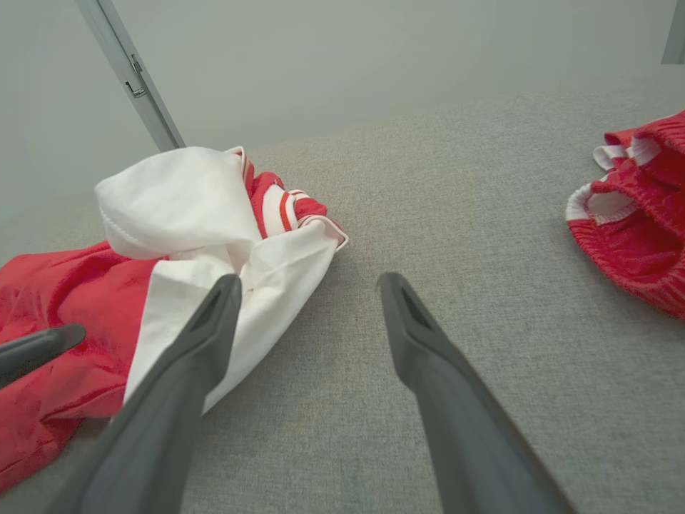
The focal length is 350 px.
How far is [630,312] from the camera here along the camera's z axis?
0.560ft

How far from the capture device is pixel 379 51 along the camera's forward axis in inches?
22.43

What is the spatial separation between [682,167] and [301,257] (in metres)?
0.187

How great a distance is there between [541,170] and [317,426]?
8.72 inches

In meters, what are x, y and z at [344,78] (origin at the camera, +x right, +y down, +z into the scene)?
(0.005, -0.304, 0.600)

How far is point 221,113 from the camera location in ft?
2.149

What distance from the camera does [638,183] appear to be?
195 millimetres

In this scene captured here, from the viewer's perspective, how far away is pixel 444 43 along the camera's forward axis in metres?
0.561

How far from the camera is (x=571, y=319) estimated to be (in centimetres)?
17.4

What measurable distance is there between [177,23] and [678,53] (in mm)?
790

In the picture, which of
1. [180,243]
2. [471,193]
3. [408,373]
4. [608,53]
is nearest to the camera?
[408,373]

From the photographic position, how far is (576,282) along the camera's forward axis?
0.187 m

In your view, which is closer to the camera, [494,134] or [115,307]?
[115,307]

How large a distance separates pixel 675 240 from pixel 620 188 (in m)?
0.033

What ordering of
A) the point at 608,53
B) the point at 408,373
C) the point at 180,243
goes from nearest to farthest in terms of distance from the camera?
the point at 408,373, the point at 180,243, the point at 608,53

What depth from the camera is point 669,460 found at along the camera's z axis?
0.435ft

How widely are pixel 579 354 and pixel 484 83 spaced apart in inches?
22.02

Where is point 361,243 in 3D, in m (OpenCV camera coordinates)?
(0.013, -0.009, 0.237)

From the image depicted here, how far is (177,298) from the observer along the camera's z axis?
0.460 ft

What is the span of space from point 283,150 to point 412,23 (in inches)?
12.81

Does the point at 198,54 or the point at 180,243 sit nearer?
the point at 180,243

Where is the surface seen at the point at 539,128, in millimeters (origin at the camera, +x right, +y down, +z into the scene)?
(160, -105, 304)
